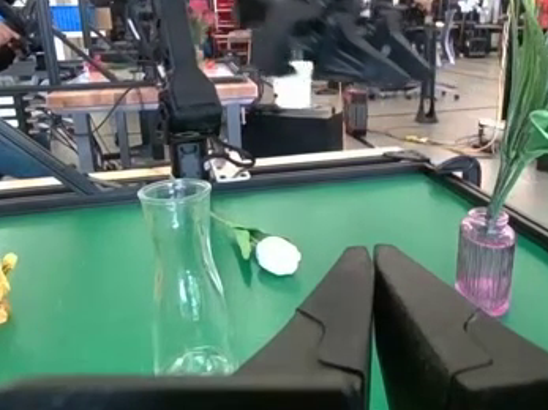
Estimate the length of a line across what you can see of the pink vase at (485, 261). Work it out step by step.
Physical size ≈ 4.5 cm
Edge pixels: (458, 259), (512, 264)
Size in pixels = sqrt((512 - 458)^2 + (264 - 259)^2) = 54 px
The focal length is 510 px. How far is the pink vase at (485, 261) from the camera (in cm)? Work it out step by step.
Distance from the camera = focal length * physical size / size in pixels = 510 * 4.5 / 54 = 42.5 cm
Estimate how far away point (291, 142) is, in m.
2.83
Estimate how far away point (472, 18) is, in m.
5.22
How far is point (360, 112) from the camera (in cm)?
468.6
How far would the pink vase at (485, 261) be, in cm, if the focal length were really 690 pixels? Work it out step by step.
Distance from the camera = focal length * physical size / size in pixels = 690 * 4.5 / 54 = 57.5 cm
